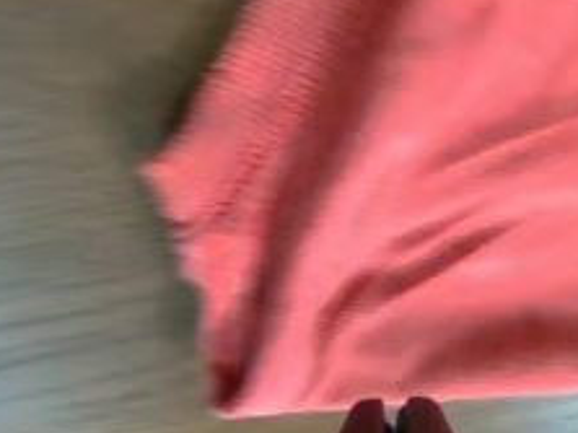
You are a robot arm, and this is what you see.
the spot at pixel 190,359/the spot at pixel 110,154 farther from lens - the spot at pixel 190,359
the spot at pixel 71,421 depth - 19.9 cm
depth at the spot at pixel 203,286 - 17.9 cm
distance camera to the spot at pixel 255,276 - 17.8 cm
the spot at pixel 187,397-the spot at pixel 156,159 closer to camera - the spot at pixel 156,159
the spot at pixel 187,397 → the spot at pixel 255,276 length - 3.8 cm
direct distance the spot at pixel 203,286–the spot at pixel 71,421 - 4.8 cm
